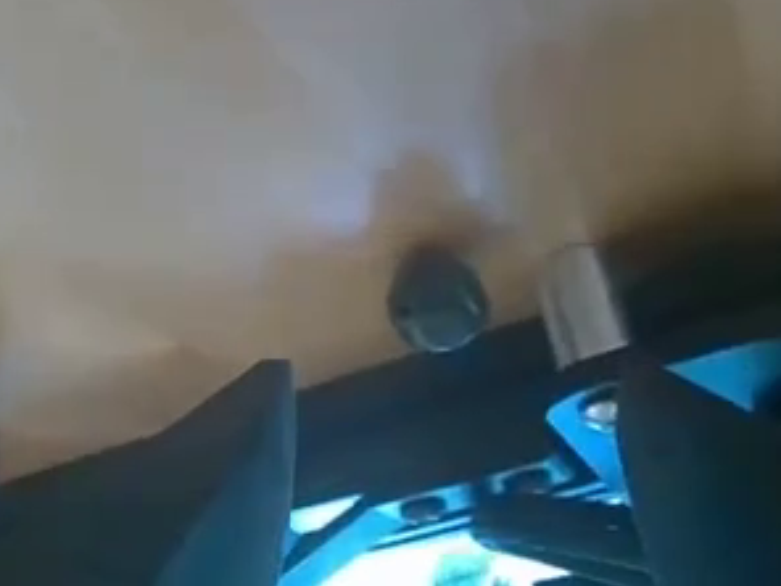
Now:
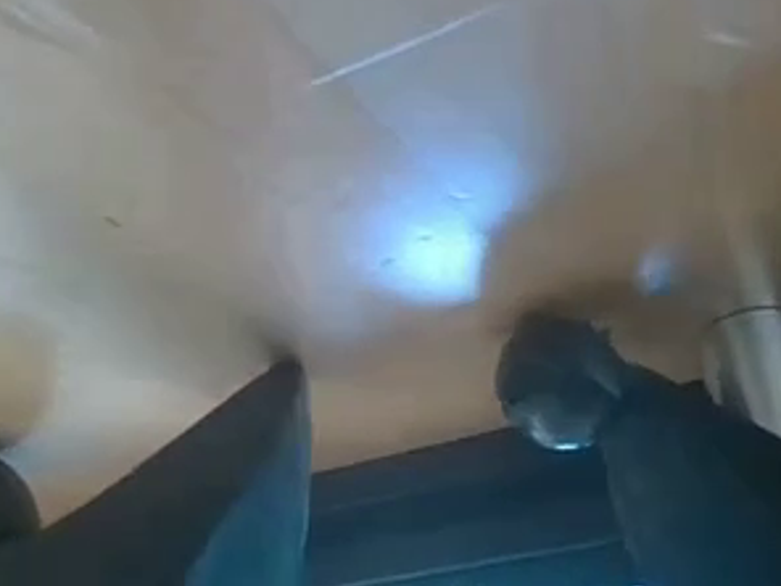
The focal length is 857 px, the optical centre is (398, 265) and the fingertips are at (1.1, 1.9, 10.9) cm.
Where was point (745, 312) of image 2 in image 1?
[568, 248]
